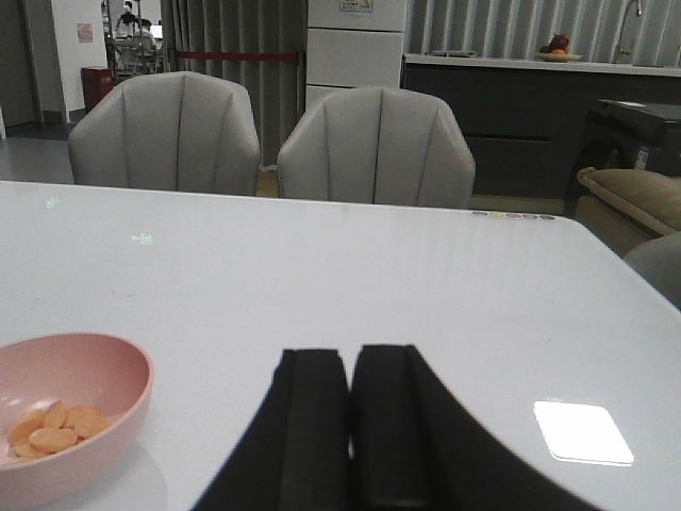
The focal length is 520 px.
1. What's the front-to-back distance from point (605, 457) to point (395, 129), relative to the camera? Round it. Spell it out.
Ninety-three centimetres.
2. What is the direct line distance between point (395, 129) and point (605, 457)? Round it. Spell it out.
One hundred two centimetres.
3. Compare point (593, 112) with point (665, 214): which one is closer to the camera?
Point (665, 214).
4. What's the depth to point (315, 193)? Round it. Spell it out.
One hundred twenty-eight centimetres.
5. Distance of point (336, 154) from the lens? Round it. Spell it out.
One hundred thirty centimetres.
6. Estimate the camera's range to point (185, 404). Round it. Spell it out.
Forty centimetres.
